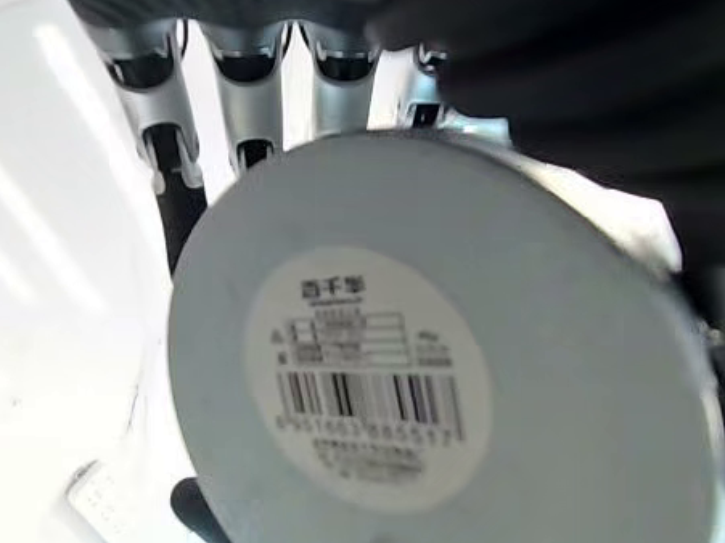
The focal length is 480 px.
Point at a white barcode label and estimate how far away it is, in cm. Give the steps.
Position in the image: (367, 368)
Edges: (298, 258), (440, 502)
Size in the image = √((440 - 298)² + (502 - 258)²) = 282 px
Physical size ≈ 5.5 cm
Depth = focal length · physical size / size in the image = 480 · 5.5 / 282 = 9.4 cm
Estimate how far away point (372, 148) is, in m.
0.09
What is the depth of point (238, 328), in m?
0.11
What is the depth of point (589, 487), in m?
0.07
